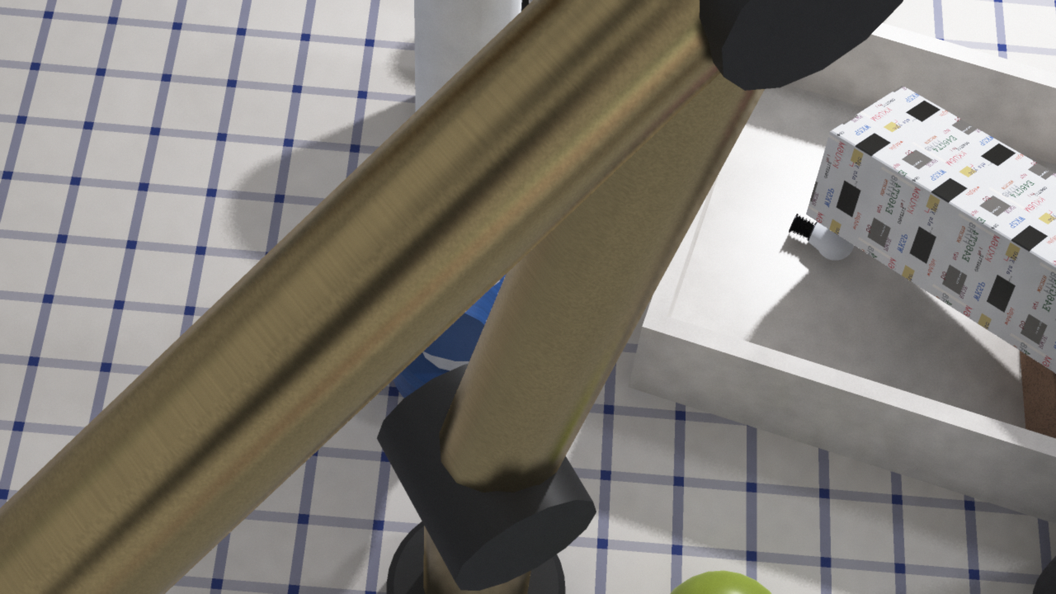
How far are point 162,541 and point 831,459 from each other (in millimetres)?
567

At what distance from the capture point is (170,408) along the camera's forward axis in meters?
0.544

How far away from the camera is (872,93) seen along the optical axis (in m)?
1.146

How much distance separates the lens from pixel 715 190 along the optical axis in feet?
3.679

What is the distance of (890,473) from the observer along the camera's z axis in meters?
1.033

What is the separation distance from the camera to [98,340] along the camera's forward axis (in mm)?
1047

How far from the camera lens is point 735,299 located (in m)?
1.082

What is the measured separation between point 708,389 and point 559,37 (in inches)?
20.44

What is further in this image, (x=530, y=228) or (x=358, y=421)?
(x=358, y=421)

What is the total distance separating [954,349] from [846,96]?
0.623 ft

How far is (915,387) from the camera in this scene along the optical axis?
105.9cm

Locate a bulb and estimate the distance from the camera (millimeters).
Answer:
(821, 238), 1087 millimeters

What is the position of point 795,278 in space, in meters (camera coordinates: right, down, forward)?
(0.166, -0.011, 1.092)

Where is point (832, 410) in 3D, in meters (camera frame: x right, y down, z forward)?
(0.172, 0.064, 0.996)

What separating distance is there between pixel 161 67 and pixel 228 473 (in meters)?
0.653

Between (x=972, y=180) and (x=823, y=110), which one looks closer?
(x=972, y=180)

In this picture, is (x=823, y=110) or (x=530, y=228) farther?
(x=823, y=110)

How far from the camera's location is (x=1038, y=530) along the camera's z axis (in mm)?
1020
